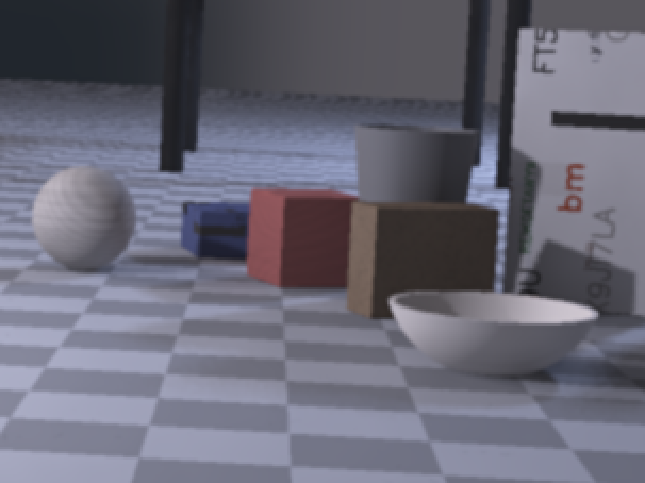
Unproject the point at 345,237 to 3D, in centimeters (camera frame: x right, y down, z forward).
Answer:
(1.5, -0.3, 112.2)

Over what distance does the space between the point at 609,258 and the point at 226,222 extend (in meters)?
0.29

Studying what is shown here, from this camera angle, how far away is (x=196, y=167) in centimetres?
212.5

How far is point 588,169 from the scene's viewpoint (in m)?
1.08

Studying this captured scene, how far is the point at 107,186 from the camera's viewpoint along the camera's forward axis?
1.12 m

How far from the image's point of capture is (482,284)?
1029 mm

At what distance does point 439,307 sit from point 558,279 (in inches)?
7.72

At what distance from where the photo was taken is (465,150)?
105.9 cm

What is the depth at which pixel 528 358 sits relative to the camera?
0.84m

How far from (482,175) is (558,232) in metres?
1.16

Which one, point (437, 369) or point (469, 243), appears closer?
point (437, 369)

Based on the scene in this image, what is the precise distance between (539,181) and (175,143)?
3.189ft

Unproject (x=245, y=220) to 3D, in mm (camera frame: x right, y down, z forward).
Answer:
(-53, -15, 1240)

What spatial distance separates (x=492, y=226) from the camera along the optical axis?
40.43 inches

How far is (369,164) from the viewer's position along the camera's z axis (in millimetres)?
1061
